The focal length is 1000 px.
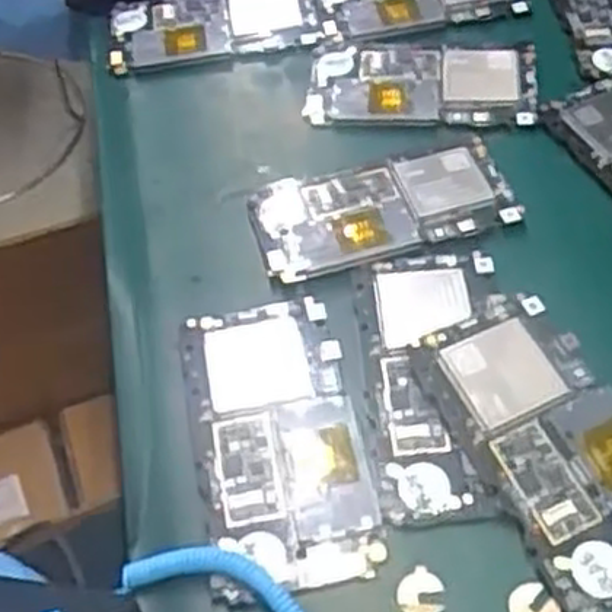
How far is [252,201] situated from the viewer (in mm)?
503

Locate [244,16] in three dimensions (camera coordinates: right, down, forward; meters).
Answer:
(-0.037, -0.173, 0.586)

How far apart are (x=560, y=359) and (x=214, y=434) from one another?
149 millimetres

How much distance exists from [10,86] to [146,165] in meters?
1.129

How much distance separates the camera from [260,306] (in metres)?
0.463

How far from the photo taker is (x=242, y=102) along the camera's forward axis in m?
0.558

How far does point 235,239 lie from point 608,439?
19.4 cm

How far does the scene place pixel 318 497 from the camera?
1.353 ft

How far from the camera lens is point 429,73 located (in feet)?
1.826

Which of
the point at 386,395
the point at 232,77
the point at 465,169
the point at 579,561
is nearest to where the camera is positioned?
the point at 579,561

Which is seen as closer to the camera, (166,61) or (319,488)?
(319,488)

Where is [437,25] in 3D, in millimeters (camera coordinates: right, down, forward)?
(79, -167, 582)

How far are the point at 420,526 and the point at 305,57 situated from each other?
285mm

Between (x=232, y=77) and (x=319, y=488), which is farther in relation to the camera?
(x=232, y=77)

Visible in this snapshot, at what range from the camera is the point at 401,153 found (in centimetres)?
52.4

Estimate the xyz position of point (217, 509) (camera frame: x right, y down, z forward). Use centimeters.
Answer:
(-3.4, 7.7, 41.3)

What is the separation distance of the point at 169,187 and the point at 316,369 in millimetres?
139

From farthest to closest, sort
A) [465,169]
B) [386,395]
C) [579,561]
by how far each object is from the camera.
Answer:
[465,169] > [386,395] > [579,561]

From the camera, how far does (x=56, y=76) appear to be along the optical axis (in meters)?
1.532

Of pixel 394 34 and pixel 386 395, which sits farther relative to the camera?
pixel 394 34

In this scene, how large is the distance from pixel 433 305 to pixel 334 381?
0.057m

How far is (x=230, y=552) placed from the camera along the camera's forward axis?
1.309 ft

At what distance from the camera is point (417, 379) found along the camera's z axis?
1.426ft
